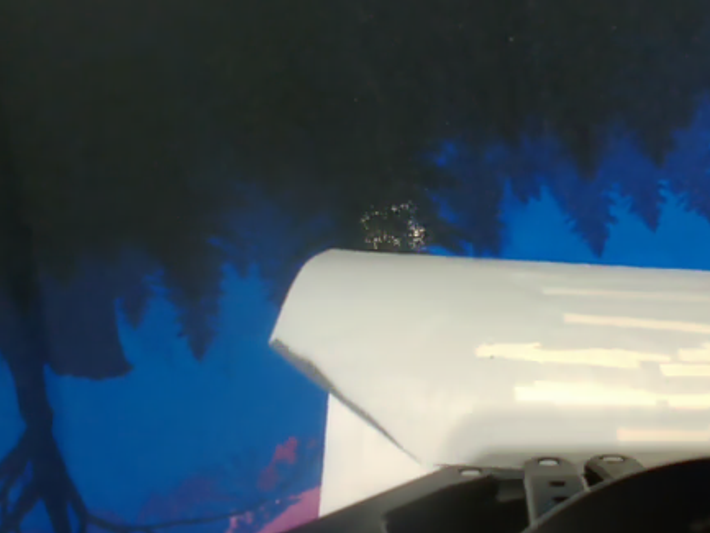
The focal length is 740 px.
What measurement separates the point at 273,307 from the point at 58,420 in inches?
3.91

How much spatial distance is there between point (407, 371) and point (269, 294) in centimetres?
7.9

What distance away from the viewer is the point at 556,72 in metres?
0.306

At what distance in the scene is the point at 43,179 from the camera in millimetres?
331

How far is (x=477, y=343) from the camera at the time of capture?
0.260 m

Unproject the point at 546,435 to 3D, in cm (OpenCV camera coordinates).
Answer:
(6.4, 5.7, 24.4)

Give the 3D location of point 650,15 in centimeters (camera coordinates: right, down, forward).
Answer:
(12.4, -10.5, 30.3)

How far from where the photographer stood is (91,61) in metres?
0.334

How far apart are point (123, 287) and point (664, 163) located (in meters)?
0.231

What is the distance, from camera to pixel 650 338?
0.254m

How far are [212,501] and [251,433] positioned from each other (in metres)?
0.031

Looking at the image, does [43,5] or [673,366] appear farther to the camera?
[43,5]

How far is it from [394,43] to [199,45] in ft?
0.274

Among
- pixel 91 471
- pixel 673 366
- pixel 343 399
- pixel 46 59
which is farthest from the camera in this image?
pixel 46 59

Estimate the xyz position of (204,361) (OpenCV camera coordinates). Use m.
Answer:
(-0.062, 0.039, 0.314)

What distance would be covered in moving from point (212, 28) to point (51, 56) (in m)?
0.070

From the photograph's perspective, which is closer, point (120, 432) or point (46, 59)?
point (120, 432)

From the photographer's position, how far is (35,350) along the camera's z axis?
0.324 m

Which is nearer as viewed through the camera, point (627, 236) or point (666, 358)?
point (666, 358)

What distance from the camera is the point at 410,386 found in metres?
0.259

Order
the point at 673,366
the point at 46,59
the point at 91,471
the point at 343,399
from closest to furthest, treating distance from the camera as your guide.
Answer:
the point at 673,366 < the point at 343,399 < the point at 91,471 < the point at 46,59

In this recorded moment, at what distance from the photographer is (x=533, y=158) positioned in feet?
0.998

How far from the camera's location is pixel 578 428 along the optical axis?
24.2cm
